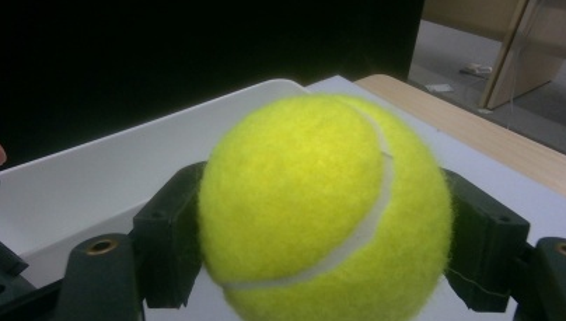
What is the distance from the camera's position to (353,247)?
62 millimetres

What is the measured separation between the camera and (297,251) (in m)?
0.06

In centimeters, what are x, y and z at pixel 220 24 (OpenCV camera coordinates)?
(-21.9, -47.8, 106.7)

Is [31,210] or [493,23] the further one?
[493,23]

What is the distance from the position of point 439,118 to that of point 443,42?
7.645 feet

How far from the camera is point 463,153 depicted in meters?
0.35

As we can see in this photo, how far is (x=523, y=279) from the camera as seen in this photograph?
2.59 inches

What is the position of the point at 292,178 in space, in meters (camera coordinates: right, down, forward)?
(0.002, 0.004, 0.064)

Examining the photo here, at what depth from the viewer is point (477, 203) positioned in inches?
2.98

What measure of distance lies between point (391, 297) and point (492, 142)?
41.7cm

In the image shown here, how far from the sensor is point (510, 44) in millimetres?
1358

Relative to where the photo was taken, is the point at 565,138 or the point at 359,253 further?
the point at 565,138

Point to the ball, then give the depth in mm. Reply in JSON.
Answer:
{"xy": [325, 210], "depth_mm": 62}

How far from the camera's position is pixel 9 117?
0.93 meters

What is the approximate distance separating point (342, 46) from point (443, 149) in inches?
46.31

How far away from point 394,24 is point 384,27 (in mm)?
43

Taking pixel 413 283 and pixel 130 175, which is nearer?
pixel 413 283

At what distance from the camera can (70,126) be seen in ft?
3.37
